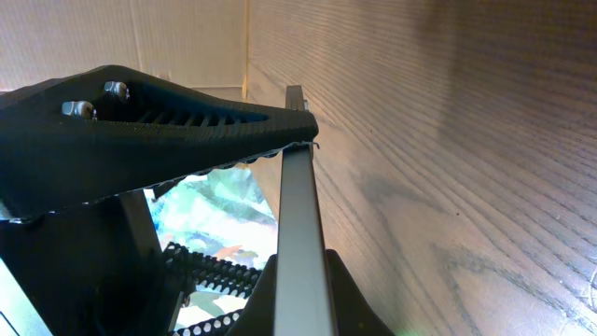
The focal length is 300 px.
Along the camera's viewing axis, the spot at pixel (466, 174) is 18.6 cm out.
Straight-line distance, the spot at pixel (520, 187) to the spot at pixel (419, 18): 12.8 cm.
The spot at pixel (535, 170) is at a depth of 14.9 cm.
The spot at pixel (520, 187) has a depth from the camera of 15.7 cm.
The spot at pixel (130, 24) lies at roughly 56.7 cm from the camera.
